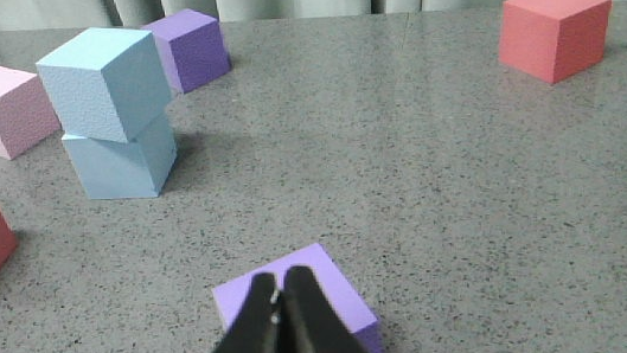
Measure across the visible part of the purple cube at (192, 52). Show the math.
Physical size ≈ 7.7 cm
Endpoints: (175, 15), (207, 83)
Apparent size = √((207 - 175)² + (83 - 15)²) = 75 px
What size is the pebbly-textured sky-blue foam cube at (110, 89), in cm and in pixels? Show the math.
Physical size ≈ 8.9 cm
Endpoints: (84, 32), (132, 137)
Apparent size = √((132 - 84)² + (137 - 32)²) = 115 px
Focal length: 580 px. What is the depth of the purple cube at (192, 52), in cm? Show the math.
Distance = focal length × physical size / apparent size = 580 × 7.7 / 75 = 59.5 cm
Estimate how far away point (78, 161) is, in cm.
45.1
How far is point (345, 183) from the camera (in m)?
0.441
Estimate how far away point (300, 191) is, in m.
0.441
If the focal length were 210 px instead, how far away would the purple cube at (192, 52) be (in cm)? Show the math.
Distance = focal length × physical size / apparent size = 210 × 7.7 / 75 = 21.6 cm
